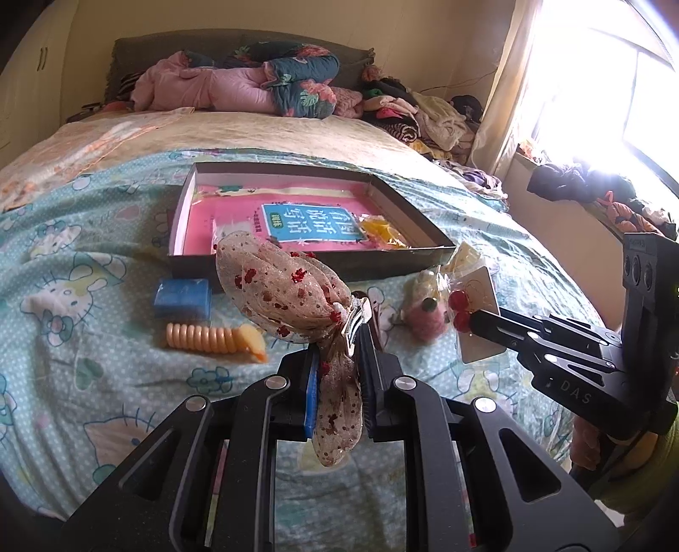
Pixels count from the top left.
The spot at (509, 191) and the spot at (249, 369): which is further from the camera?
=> The spot at (509, 191)
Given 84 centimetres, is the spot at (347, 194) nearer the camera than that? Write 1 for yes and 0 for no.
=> 1
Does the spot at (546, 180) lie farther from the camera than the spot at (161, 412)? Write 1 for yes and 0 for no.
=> 1
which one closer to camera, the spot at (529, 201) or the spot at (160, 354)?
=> The spot at (160, 354)
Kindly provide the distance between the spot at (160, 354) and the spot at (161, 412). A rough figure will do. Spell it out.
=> Four centimetres
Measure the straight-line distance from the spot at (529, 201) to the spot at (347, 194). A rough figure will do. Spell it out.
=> One hundred seventy-four centimetres
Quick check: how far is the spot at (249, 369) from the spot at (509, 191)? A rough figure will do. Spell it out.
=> Two hundred eleven centimetres
